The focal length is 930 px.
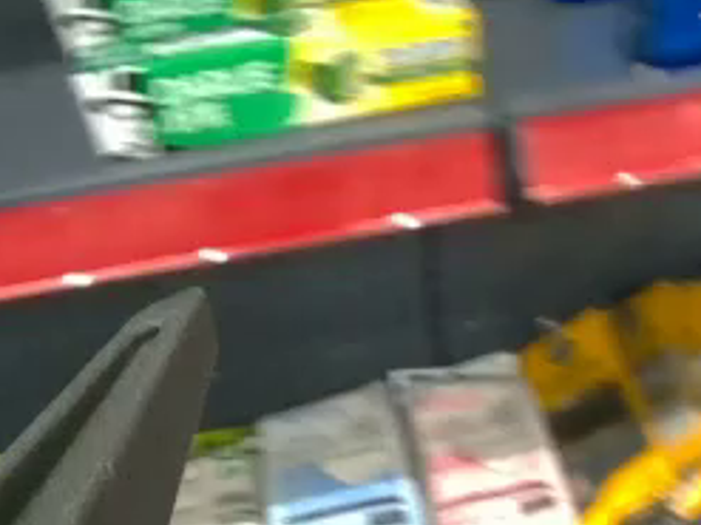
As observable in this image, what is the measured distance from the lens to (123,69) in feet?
1.529

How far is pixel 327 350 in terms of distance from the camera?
0.900 m

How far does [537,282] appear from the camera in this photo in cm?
88.4

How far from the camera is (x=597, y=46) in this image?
1.711ft

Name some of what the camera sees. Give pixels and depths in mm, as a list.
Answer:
- green-and-yellow boxes (268,38): 469 mm

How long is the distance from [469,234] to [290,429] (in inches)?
9.36

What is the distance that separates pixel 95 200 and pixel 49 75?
145mm

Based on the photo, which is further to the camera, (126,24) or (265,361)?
(265,361)

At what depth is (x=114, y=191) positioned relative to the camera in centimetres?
46.8

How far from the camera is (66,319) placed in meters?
0.857

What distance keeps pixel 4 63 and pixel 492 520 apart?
18.55 inches

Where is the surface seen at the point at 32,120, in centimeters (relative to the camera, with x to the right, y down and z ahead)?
(-16.7, -7.3, 53.7)

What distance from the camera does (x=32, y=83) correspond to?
57.2 cm

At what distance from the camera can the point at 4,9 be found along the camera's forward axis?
0.672m

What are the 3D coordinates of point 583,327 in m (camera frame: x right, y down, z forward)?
(0.221, 0.064, 0.860)

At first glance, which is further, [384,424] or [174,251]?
[384,424]

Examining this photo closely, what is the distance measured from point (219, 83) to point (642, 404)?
19.34 inches
